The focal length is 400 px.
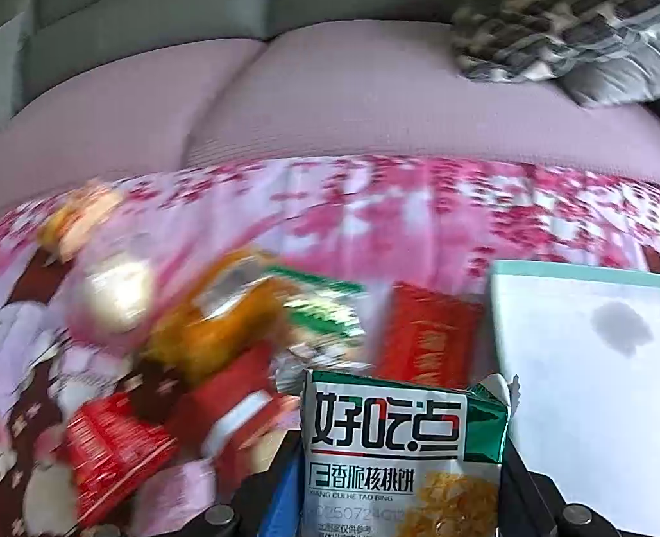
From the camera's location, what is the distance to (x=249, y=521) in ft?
0.223

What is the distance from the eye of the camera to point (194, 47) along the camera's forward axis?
748mm

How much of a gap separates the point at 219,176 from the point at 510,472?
0.358 meters

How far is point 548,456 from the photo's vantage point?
0.587 feet

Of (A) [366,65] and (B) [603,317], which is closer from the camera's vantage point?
(B) [603,317]

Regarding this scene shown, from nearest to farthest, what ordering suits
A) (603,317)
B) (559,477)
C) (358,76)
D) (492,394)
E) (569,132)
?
(492,394)
(559,477)
(603,317)
(569,132)
(358,76)

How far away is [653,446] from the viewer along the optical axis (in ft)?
0.551

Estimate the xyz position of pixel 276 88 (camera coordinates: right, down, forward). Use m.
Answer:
(-0.079, -0.244, 0.494)

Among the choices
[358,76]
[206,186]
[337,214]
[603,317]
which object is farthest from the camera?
[358,76]

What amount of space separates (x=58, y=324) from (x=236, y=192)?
0.192m

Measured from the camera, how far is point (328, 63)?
0.532 m

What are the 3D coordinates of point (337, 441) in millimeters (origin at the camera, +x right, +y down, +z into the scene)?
(1, 45, 96)

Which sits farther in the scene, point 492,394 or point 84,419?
point 84,419

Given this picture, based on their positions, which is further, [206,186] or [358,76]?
[358,76]

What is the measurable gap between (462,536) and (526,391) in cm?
15.4

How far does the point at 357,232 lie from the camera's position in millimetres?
304

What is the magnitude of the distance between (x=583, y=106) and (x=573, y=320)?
36.8cm

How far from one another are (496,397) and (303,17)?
91.6cm

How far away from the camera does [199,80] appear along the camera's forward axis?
61.7 cm

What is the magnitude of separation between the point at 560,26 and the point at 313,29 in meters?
0.501

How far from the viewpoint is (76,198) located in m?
0.321

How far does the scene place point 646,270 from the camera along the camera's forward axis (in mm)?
266

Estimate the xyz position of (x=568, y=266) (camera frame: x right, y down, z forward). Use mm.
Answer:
(161, -7, 235)
